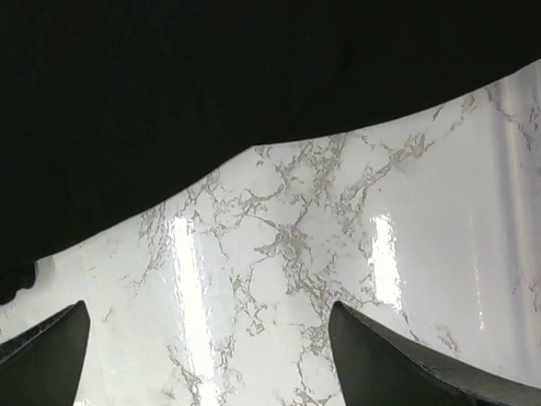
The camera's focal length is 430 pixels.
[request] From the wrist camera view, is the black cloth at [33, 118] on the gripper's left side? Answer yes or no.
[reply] yes
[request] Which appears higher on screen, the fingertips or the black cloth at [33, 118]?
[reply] the black cloth at [33, 118]
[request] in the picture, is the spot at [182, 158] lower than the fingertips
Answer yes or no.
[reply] no
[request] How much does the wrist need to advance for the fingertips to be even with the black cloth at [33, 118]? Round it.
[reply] 7 inches
